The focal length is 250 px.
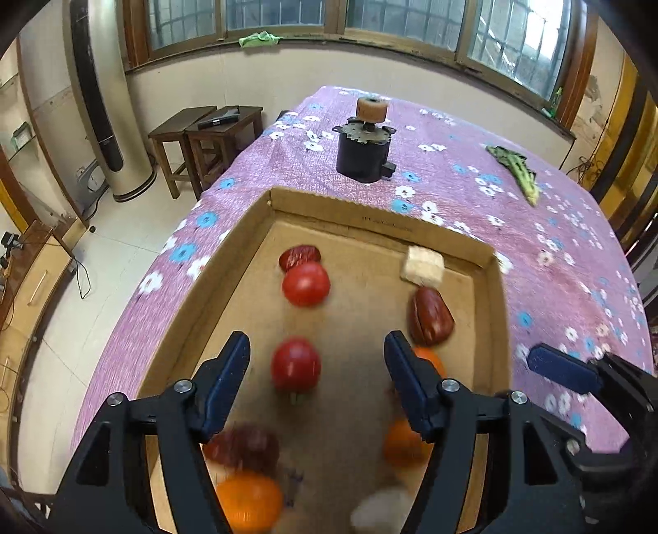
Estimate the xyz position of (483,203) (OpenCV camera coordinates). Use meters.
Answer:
(0.223, -0.089, 0.277)

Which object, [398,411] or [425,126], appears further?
[425,126]

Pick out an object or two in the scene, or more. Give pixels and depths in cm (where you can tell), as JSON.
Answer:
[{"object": "pale cut chunk", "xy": [422, 267], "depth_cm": 17.9}, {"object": "tan knob", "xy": [371, 110], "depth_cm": 22.2}, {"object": "green vegetable", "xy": [516, 173], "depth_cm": 32.7}, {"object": "tall floor air conditioner", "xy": [103, 103]}, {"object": "cardboard tray", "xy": [372, 210], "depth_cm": 19.3}]

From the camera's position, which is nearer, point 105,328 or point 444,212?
point 444,212

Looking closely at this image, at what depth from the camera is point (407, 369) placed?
86 millimetres

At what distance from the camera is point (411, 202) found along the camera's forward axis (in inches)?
10.27

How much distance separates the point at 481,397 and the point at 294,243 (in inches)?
7.04

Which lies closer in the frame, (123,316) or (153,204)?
(123,316)

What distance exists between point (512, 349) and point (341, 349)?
154 mm

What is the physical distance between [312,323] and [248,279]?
0.06m

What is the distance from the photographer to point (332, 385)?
14.7 cm

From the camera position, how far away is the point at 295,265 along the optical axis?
7.12 inches

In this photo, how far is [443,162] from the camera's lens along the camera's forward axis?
0.33 meters

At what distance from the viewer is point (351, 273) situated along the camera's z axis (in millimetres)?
198

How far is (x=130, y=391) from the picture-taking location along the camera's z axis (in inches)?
4.93

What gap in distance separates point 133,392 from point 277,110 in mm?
1406

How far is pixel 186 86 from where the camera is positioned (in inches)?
42.26

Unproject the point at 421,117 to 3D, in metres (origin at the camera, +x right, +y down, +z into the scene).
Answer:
(0.223, -0.326, 0.437)
